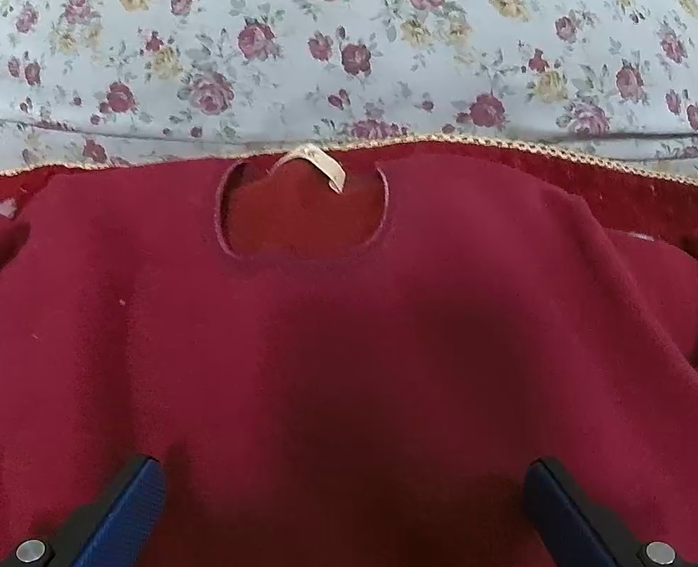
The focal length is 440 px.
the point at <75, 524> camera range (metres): 0.07
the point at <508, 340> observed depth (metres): 0.14
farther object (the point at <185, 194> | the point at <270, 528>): point at <185, 194>
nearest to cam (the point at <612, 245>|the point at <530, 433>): point at <530, 433>
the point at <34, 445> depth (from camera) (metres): 0.11
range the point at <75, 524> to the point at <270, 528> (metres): 0.05
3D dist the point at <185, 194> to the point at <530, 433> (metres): 0.19
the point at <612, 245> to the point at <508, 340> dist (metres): 0.08
